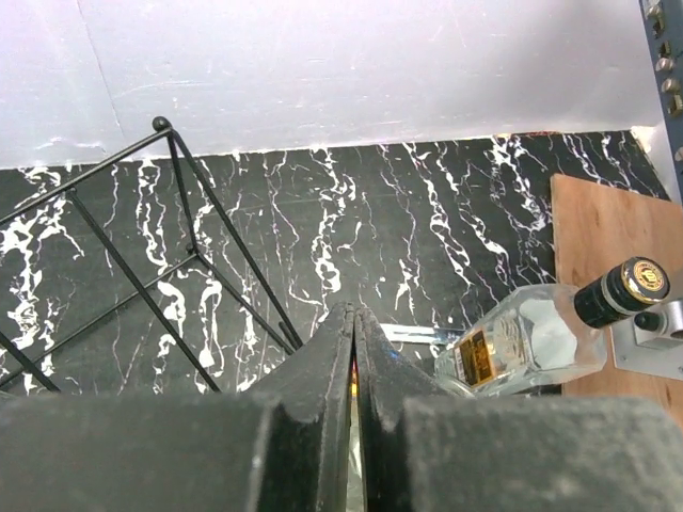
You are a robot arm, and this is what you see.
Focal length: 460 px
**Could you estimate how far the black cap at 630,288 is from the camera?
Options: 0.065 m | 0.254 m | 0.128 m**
0.254 m

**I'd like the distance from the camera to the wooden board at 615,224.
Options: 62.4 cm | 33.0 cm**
62.4 cm

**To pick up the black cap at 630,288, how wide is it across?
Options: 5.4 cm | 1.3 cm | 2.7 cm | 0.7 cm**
2.7 cm

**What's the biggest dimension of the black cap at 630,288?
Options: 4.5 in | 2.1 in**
2.1 in

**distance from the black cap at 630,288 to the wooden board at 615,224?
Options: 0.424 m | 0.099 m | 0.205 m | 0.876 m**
0.424 m

